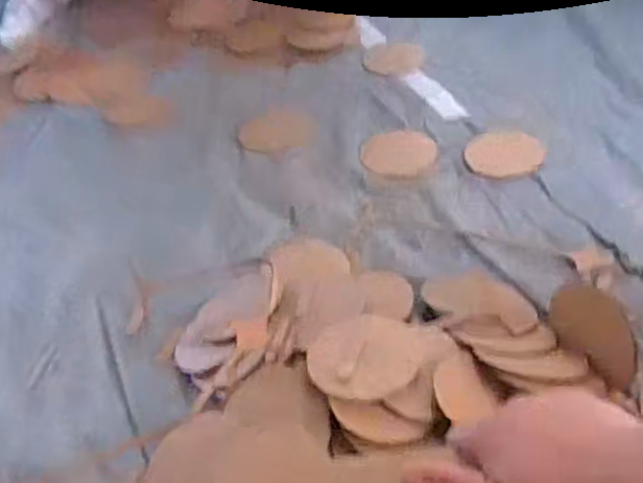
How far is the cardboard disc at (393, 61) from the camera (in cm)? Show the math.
Endpoints: (362, 59), (424, 59)
Real size: about 16.7 cm
Size in the image = 424 - 362 = 62 px
Focal length: about 690 px
Distance = focal length * real size / size in the image = 690 * 16.7 / 62 = 185.9 cm
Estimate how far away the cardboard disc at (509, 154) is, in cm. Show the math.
Endpoints: (463, 154), (546, 154)
Real size: about 17.7 cm
Size in the image = 546 - 463 = 83 px
Distance = focal length * real size / size in the image = 690 * 17.7 / 83 = 147.1 cm
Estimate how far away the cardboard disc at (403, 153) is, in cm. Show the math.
Endpoints: (359, 154), (437, 154)
Real size: about 17.7 cm
Size in the image = 437 - 359 = 78 px
Distance = focal length * real size / size in the image = 690 * 17.7 / 78 = 156.6 cm
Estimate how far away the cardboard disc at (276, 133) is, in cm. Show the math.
Endpoints: (237, 139), (314, 122)
Real size: about 19.2 cm
Size in the image = sqrt((314 - 237)^2 + (139 - 122)^2) = 79 px
Distance = focal length * real size / size in the image = 690 * 19.2 / 79 = 167.7 cm
